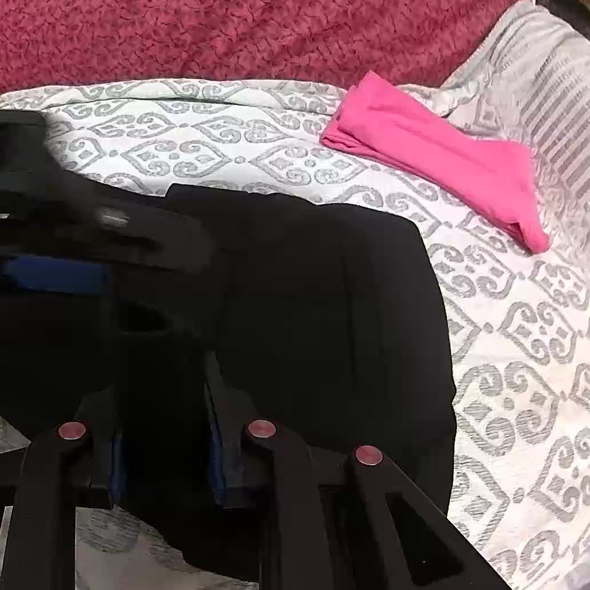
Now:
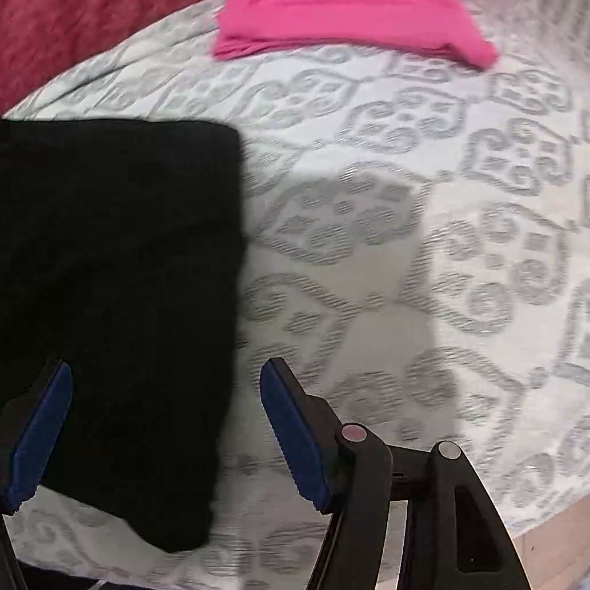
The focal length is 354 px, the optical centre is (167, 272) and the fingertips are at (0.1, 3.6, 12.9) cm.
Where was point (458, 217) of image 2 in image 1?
[491, 362]
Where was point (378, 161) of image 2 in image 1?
[444, 297]
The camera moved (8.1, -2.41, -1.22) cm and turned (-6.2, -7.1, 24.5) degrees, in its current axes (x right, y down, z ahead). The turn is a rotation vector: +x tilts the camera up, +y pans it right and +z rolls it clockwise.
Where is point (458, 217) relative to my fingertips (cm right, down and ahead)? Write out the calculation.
Match in image 1: (491, 362)
Lens distortion: too large to triangulate
Depth ≈ 13.8 cm
Right of the camera ≈ 15.3 cm
Down from the camera ≈ -2.9 cm
Offset = (right, down, depth) − fingertips = (15.3, -2.9, 13.8) − (0.1, 3.6, 12.9) = (15.2, -6.5, 0.9) cm
Is that point where the fingertips would close? no
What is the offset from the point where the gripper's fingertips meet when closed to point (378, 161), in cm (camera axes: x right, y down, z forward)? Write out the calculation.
Match in image 1: (444, 297)
Lens distortion: too large to triangulate
Depth ≈ 18.1 cm
Right of the camera ≈ 12.9 cm
Down from the camera ≈ -6.8 cm
Offset = (right, down, depth) − fingertips = (12.9, -6.8, 18.1) − (0.1, 3.6, 12.9) = (12.8, -10.4, 5.2) cm
Is that point where the fingertips would close? no
